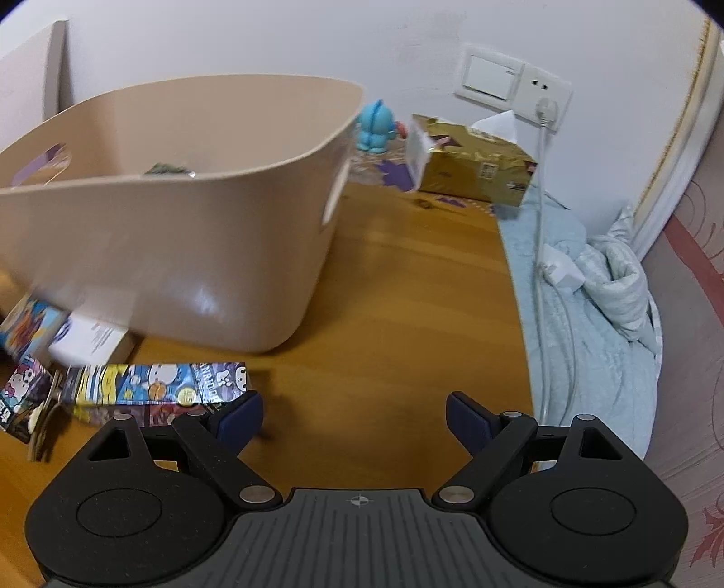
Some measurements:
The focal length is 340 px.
The spot at <354, 280> appears at a camera distance of 23.9 cm.
The spot at <485, 233> appears at a camera distance of 30.8 cm.
The spot at <516, 466> appears at a camera distance of 7.3 cm.
The spot at <148, 139> appears at a camera distance of 25.7 cm.
The spot at <180, 190> appears at a camera distance of 9.1 cm.
The spot at <321, 418> appears at a camera distance of 17.0 cm.
Along the camera's viewing axis, the spot at <278, 144> is 26.1 cm out.
The straight-line distance between the spot at <278, 144> and the spot at <485, 233> is 21.2 cm.
